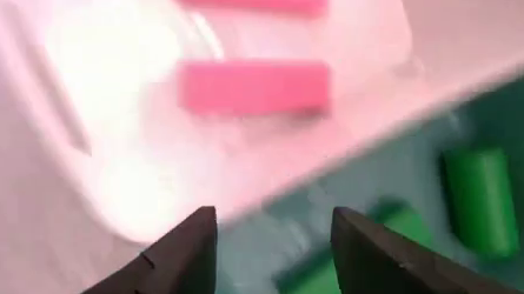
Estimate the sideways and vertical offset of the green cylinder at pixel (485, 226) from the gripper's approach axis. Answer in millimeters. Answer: 138 millimeters to the right; 57 millimeters down
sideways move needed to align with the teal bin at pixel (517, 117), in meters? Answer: 0.144 meters to the right
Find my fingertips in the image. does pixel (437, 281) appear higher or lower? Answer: lower
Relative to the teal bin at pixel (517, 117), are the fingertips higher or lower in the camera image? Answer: lower
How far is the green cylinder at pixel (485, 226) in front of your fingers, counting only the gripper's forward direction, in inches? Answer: approx. 3.9 inches
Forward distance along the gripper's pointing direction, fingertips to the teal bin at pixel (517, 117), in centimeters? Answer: approx. 10.7 centimeters
